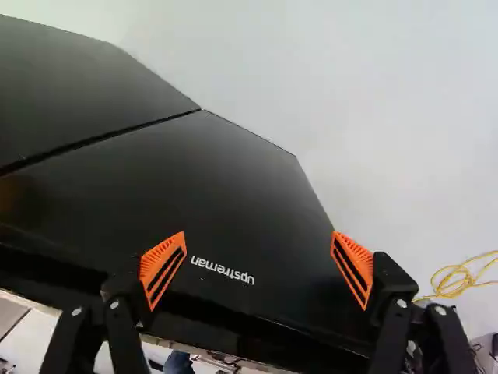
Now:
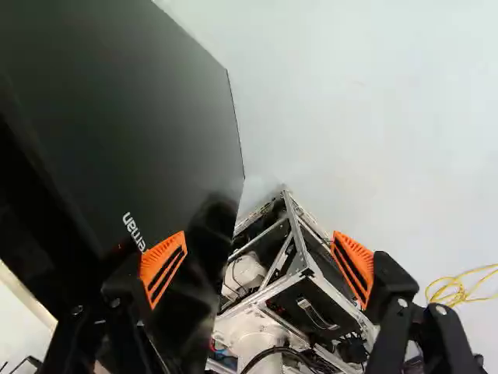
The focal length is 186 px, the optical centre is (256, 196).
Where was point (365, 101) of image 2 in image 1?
[340, 118]
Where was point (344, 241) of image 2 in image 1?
on the gripper
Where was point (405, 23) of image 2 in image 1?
[369, 40]
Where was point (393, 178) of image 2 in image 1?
[379, 183]
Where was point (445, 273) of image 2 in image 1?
[448, 263]
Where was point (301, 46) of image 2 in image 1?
[271, 79]
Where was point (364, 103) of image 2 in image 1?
[339, 120]
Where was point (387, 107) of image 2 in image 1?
[363, 120]
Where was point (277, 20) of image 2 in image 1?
[245, 61]
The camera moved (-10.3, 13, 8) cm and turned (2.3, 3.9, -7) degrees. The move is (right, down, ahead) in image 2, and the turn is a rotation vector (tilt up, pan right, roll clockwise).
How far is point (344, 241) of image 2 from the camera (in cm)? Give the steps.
In image 1: it moves with the camera, so can't triangulate
Depth by eye ≈ 15.6 cm
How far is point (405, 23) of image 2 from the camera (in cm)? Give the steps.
In image 1: (369, 40)
Lens distortion: too large to triangulate
Depth by eye ≈ 64.9 cm
